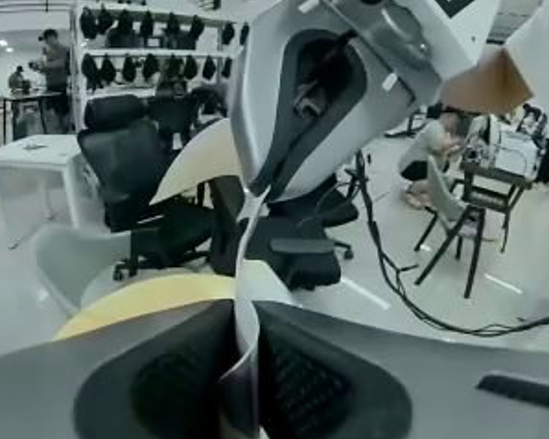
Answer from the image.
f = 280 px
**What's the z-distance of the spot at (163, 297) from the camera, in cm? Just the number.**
65.2

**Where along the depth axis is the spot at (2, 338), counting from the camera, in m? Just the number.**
1.069

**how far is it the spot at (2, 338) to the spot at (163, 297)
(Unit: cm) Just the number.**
132.2

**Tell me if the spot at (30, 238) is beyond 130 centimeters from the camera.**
yep

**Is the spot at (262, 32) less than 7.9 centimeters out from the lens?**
nope

